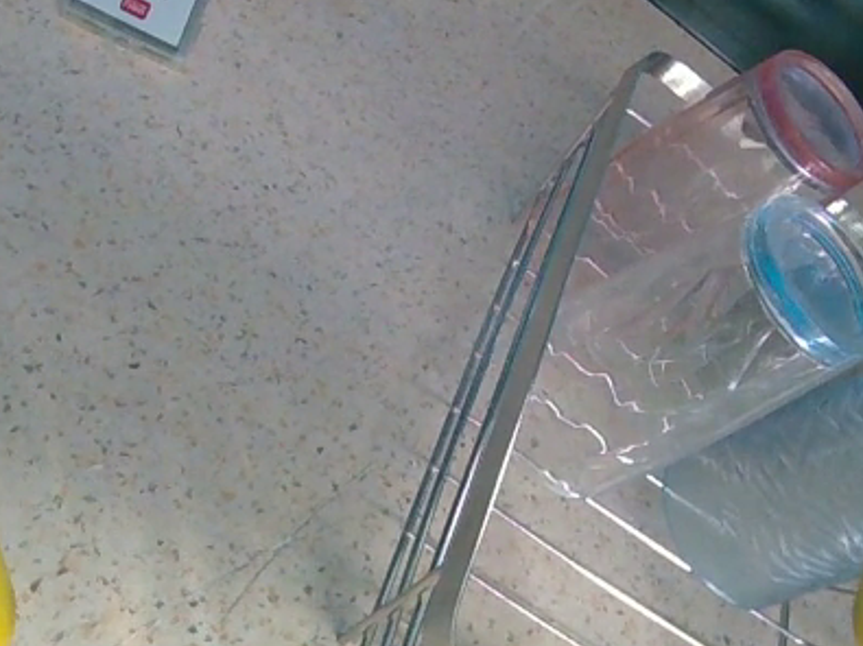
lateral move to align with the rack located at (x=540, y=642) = 4.7 cm right
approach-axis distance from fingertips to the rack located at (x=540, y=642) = 17.8 cm
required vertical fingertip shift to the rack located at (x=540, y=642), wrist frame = 22.6 cm down
